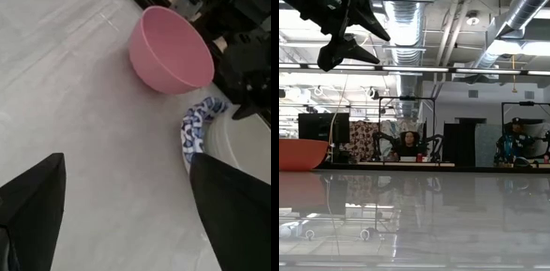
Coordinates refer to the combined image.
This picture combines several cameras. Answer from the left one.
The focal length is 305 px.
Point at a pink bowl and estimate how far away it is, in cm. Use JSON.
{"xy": [173, 49], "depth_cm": 51.9}
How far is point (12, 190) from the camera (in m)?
0.076
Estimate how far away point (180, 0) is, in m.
0.645
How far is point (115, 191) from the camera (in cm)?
36.8
